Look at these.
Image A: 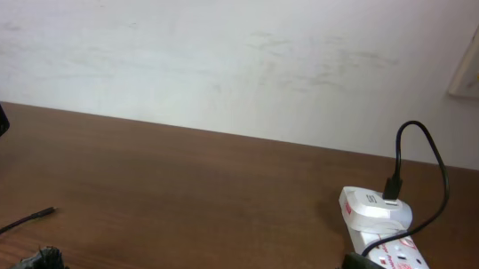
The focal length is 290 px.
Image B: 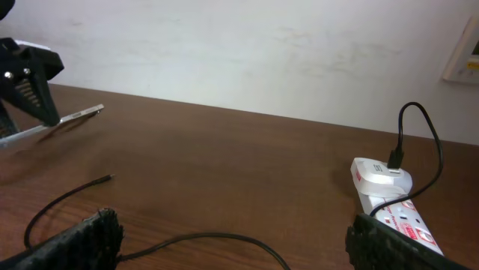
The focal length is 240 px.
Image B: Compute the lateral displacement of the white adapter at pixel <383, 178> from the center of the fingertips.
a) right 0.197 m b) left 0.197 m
a)

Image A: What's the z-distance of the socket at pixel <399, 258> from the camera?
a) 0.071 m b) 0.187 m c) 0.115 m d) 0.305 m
d)

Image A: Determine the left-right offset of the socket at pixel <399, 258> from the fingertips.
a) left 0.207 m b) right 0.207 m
b)

